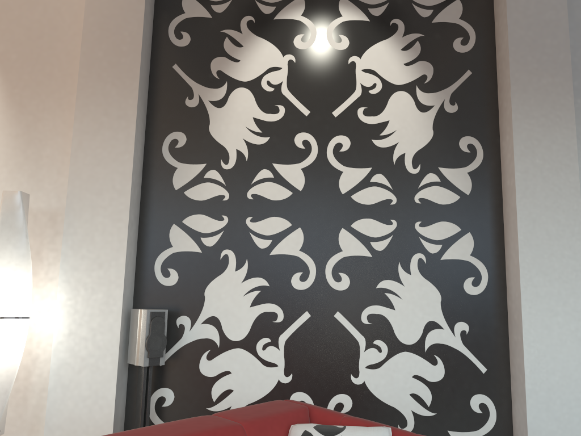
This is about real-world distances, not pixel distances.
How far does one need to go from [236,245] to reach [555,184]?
2051 millimetres

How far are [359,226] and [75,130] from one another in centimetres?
193

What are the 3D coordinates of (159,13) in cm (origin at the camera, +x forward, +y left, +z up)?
(355, 92, 145)

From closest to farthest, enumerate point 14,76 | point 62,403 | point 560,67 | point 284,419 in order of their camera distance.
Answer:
point 284,419 → point 62,403 → point 560,67 → point 14,76

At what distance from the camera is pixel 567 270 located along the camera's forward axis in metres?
3.05

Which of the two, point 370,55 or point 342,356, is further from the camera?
point 370,55

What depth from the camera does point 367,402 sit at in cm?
313

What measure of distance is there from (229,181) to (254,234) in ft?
1.29

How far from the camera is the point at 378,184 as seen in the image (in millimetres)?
3348

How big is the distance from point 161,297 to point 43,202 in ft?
3.35

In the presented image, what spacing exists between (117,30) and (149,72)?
324 mm

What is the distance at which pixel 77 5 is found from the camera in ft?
11.7

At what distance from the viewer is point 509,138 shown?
325 centimetres

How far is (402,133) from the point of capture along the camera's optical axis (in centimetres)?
340

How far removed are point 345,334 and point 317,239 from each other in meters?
0.63

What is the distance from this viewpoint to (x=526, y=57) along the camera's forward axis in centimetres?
327

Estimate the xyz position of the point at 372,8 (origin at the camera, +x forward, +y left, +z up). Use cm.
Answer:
(355, -58, 148)

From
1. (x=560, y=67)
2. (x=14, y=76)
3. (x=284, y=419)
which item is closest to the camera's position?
(x=284, y=419)

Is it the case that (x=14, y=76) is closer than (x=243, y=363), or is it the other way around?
(x=243, y=363)

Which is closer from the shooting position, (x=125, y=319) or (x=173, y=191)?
(x=125, y=319)

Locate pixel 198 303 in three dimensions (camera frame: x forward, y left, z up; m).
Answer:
(3.23, 0.59, -0.55)

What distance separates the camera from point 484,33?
3.52 metres

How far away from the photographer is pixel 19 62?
3502 millimetres
